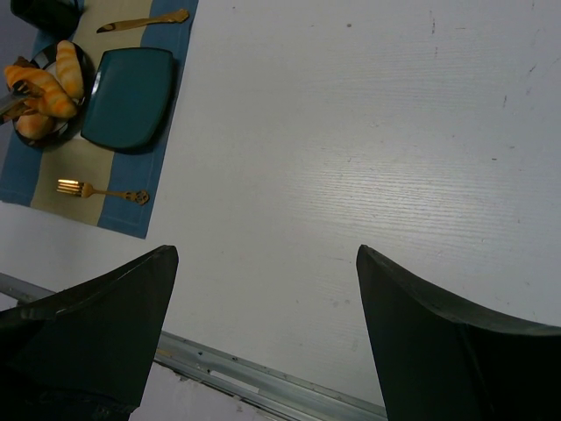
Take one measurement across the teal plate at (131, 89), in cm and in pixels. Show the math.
Real size ~ 18.6 cm
Opposite edges: (115, 149), (143, 47)
Apparent size = sqrt((143 - 115)**2 + (149 - 47)**2) = 106 px
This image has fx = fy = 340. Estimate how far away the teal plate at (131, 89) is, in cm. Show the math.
Depth = focal length * real size / apparent size = 340 * 18.6 / 106 = 59.7 cm
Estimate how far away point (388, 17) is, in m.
0.46
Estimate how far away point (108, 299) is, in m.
0.09
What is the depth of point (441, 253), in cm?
39.1
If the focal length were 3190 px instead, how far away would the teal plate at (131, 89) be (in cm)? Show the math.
Depth = focal length * real size / apparent size = 3190 * 18.6 / 106 = 559.8 cm
